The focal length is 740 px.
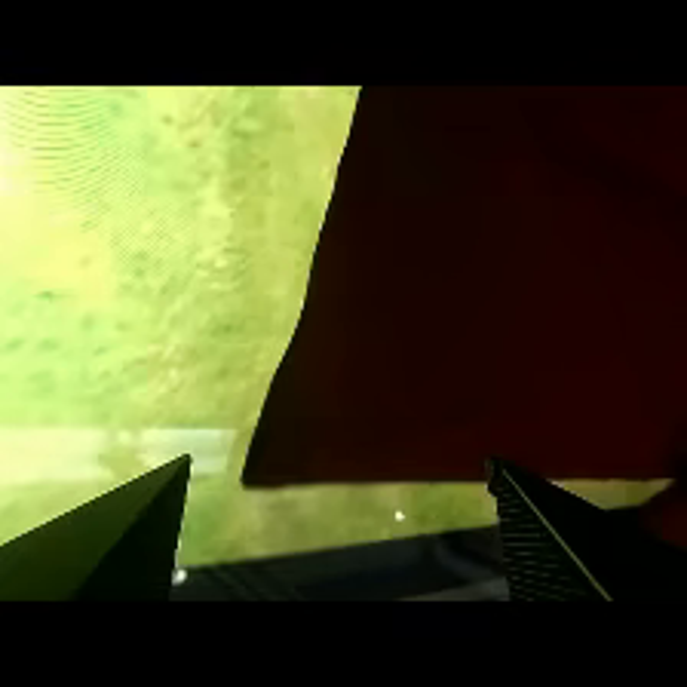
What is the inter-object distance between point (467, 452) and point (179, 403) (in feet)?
0.52

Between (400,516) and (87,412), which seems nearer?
(87,412)

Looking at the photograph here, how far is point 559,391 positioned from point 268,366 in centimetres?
18.3

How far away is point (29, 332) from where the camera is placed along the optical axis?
0.22 m

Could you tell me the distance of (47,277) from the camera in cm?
21.9

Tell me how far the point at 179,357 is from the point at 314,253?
0.06 m

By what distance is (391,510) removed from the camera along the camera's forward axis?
1.123ft

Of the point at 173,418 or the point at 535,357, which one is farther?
the point at 535,357

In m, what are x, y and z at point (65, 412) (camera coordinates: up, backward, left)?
(-0.018, -0.234, 0.081)

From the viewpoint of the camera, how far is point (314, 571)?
32.1 centimetres

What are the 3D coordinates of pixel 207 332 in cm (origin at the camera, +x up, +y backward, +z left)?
(0.8, -25.7, 4.0)

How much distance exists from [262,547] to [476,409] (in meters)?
0.12

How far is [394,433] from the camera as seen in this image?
32.4 cm

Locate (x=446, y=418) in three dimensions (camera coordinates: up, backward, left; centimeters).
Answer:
(-2.9, -34.1, -5.8)

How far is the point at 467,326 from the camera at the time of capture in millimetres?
331

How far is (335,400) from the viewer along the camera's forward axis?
298 millimetres

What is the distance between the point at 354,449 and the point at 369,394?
0.03 meters

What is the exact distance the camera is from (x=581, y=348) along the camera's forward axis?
0.39 meters

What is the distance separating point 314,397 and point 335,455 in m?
0.03

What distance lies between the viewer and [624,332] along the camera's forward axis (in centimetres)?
40.8
